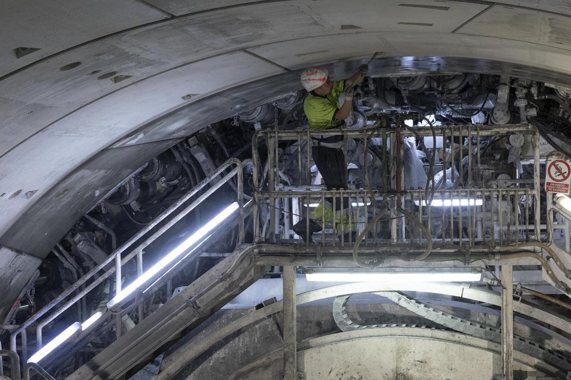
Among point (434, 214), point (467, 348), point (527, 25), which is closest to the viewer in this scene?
point (527, 25)

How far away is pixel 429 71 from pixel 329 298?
3.13 meters

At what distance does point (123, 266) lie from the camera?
10.4 m

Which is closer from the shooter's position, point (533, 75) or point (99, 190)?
point (533, 75)

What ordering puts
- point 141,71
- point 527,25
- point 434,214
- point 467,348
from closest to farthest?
point 527,25, point 141,71, point 467,348, point 434,214

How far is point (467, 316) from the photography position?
7.71 m

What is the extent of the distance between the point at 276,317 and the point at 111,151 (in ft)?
9.23

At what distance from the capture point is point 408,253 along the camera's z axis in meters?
6.24

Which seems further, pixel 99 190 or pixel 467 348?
pixel 99 190

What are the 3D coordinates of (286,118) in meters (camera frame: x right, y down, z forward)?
(0.01, -1.10, 10.24)

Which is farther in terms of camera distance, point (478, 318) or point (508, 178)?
point (508, 178)

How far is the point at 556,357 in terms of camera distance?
7118 mm

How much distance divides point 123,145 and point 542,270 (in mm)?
4961

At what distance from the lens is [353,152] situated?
9653mm

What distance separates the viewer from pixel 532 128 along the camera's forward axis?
19.8ft

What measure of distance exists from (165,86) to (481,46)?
3.04m

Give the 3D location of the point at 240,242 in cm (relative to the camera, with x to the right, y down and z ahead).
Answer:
(-45, 52, 661)

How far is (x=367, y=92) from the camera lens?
32.2ft

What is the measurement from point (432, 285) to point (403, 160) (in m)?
1.41

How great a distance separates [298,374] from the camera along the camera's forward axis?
709 cm

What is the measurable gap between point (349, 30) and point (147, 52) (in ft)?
5.46

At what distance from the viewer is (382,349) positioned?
7238 mm

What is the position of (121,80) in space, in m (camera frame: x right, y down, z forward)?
(-1.44, -0.96, 5.85)
